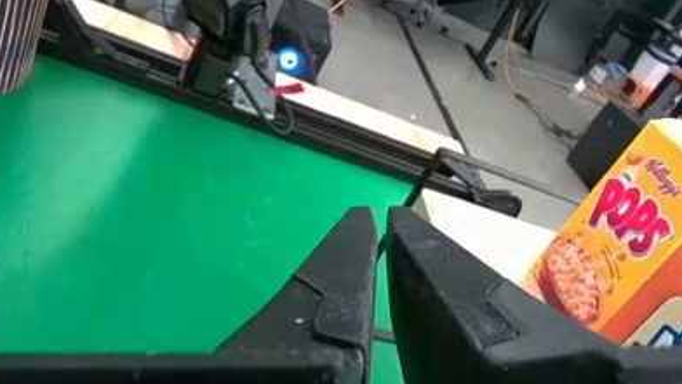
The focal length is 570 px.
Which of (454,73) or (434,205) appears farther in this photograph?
(454,73)

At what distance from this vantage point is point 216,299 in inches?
17.18

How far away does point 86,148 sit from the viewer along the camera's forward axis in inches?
19.73

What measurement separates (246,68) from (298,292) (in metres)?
0.619

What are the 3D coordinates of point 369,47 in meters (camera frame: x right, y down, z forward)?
(0.192, -0.979, 3.769)

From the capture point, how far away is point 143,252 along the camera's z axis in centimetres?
44.1

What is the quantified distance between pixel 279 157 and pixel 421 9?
174.81 inches

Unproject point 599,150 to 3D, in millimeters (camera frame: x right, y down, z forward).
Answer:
(1613, -264, 3534)

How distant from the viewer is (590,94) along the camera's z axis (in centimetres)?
493.0

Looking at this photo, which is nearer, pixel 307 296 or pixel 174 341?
pixel 307 296

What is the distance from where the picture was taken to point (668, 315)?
0.203 m

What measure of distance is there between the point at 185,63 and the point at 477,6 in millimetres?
4587

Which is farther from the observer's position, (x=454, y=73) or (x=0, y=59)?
(x=454, y=73)

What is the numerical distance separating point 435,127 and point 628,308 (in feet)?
9.782

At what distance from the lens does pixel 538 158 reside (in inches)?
135.93

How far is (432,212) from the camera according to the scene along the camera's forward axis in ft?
1.237

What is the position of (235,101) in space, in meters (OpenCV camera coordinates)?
(-0.122, -0.105, 0.648)

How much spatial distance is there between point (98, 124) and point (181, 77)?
5.06 inches

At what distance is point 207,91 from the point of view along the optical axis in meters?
0.634

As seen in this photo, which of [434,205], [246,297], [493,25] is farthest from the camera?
[493,25]

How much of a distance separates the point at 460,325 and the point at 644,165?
0.288 meters

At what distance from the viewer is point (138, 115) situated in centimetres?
57.7

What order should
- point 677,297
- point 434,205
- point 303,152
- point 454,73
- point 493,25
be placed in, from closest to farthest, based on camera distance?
point 677,297, point 434,205, point 303,152, point 454,73, point 493,25
